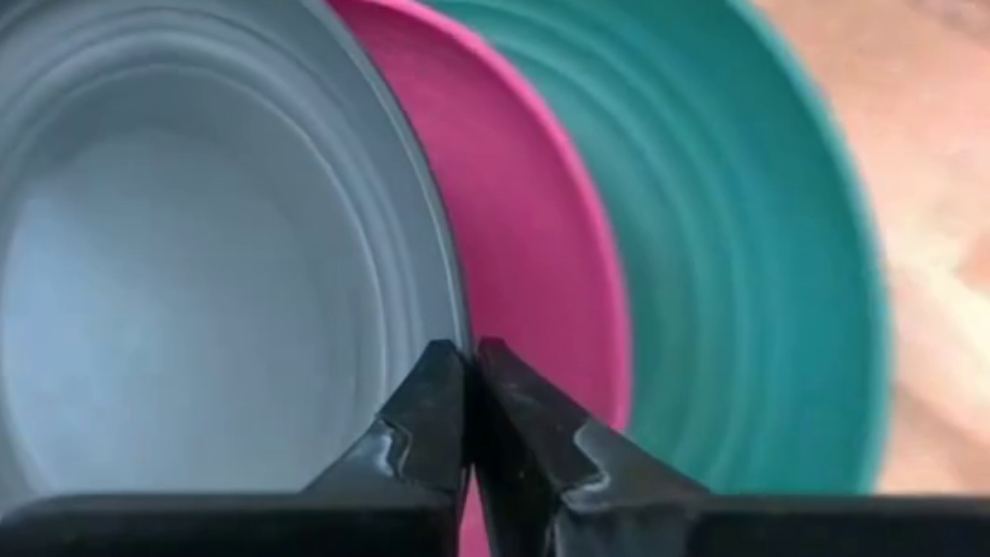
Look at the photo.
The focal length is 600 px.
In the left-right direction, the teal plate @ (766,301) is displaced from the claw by 80 mm right.
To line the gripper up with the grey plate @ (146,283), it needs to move 82 mm left.
